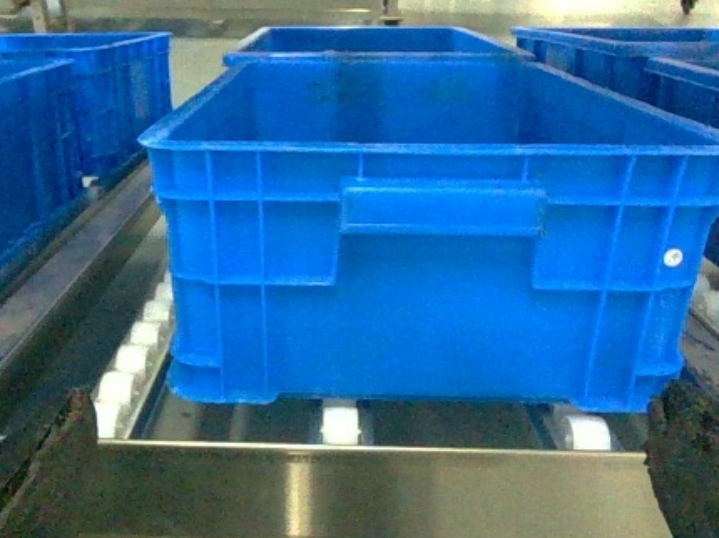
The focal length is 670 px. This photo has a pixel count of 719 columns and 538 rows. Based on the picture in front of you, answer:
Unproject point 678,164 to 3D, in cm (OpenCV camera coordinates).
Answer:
(16.4, -5.4, 36.0)

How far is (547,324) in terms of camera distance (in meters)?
0.400

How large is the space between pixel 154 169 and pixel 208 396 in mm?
143

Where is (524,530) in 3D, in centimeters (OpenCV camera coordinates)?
(9.3, 14.9, 39.1)

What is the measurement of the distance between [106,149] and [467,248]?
0.628 metres

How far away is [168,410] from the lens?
17.11 inches

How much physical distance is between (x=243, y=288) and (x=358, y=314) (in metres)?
0.068

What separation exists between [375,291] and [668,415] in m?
0.287

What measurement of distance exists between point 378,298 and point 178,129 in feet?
0.514

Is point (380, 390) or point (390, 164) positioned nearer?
point (390, 164)

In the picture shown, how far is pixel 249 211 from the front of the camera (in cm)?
35.8

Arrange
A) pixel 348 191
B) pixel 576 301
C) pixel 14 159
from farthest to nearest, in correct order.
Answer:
pixel 14 159
pixel 576 301
pixel 348 191

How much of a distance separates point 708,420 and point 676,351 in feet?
1.153

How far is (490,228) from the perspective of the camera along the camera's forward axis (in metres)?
0.353

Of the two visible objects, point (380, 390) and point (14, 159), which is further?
point (14, 159)

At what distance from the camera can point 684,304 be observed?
0.402 metres

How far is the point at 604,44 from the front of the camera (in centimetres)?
86.5

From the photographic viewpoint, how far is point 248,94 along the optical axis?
70.7cm

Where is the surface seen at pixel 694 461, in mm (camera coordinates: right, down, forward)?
(43, 25, 91)

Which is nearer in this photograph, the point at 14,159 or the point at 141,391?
the point at 141,391

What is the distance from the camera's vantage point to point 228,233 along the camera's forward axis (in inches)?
14.32

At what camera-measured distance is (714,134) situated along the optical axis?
0.394 meters

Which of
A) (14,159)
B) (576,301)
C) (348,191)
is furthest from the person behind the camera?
(14,159)
